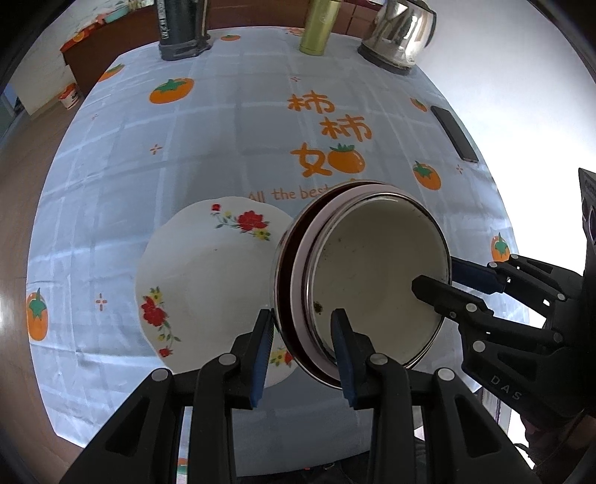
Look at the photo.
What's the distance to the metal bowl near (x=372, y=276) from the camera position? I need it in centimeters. 16.2 cm
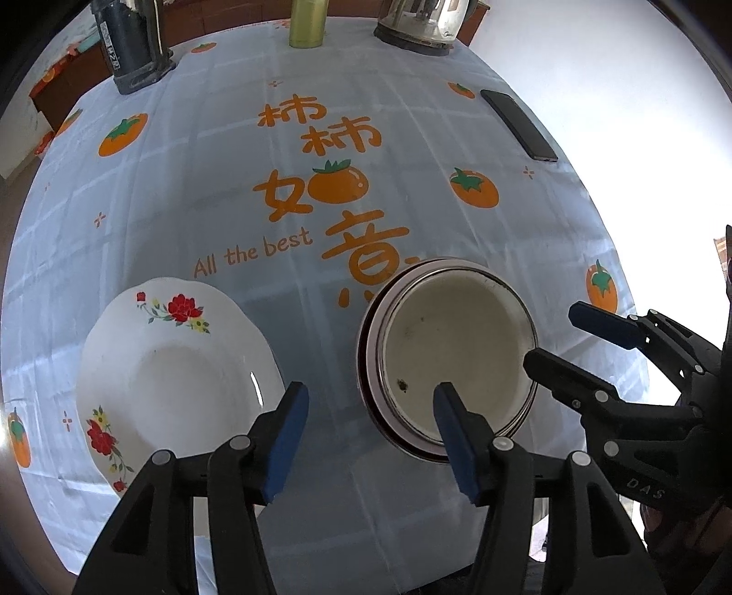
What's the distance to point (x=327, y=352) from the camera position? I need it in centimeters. 20.6 cm
